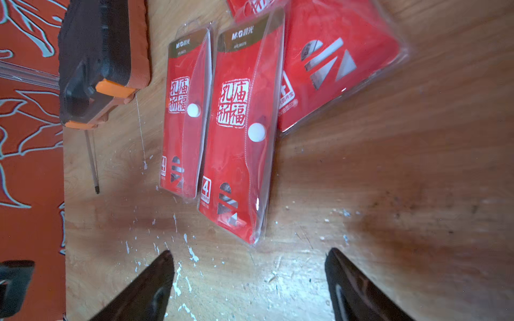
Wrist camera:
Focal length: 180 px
How much more must the gripper move forward for its fingers to be level with the white snap at (256, 129)?
1: 0.07 m
2: 0.11 m
Answer: 1
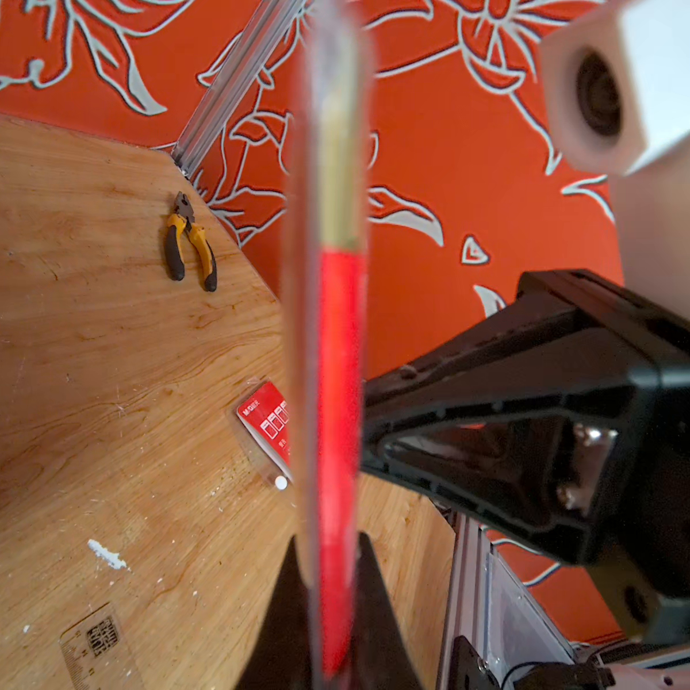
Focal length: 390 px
How much more must the gripper move forward for its fingers to be level with the ruler at (94, 648)?
1: 0.24 m
2: 0.12 m
3: 0.06 m
4: 0.03 m
Answer: 3
